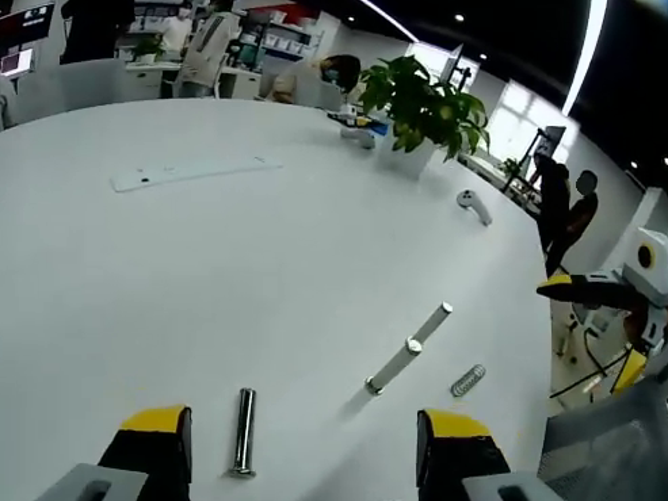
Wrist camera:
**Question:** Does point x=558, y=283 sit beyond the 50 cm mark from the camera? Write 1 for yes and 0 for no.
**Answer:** 0

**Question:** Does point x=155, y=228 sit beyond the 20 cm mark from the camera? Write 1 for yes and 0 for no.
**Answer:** 1

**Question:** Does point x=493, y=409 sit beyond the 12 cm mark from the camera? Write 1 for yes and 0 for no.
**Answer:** 1

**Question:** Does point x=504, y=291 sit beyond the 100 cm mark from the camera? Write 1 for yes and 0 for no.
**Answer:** 0

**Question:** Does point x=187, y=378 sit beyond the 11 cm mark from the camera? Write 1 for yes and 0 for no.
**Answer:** 1

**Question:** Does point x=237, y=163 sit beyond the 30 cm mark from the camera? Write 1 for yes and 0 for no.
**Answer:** 1

